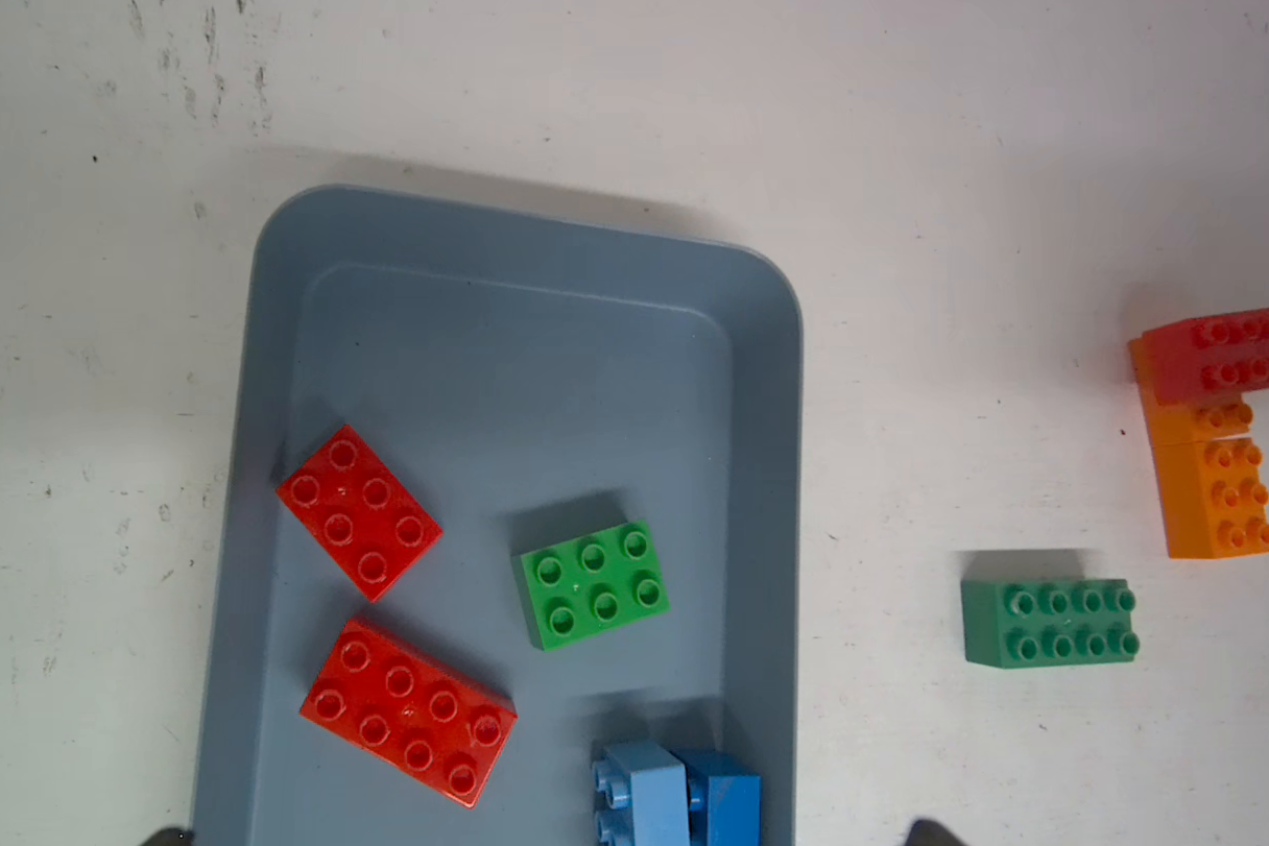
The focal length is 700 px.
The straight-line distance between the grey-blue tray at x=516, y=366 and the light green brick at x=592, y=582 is 8.2 cm.
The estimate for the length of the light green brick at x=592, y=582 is 4.9 cm.
